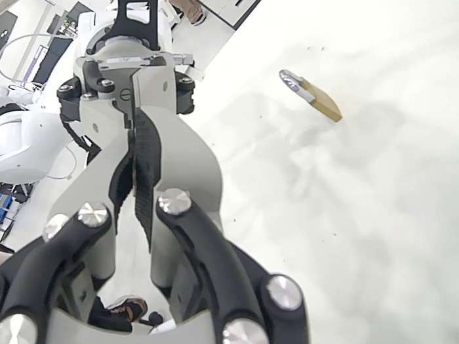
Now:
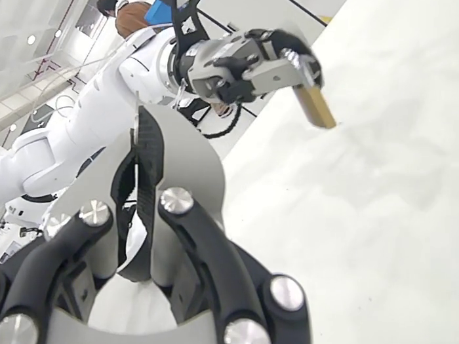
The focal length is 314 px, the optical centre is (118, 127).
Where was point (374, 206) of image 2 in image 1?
[343, 144]
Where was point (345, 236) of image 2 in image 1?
[310, 171]
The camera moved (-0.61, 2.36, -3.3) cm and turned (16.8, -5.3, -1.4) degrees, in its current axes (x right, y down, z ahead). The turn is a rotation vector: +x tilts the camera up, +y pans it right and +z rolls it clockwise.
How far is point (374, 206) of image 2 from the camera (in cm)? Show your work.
Same point in image 1: (343, 144)
Lens distortion: too large to triangulate
Estimated depth ~ 26.5 cm
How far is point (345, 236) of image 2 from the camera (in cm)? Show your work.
Same point in image 1: (310, 171)
Lens distortion: too large to triangulate
Estimated depth ~ 27.6 cm
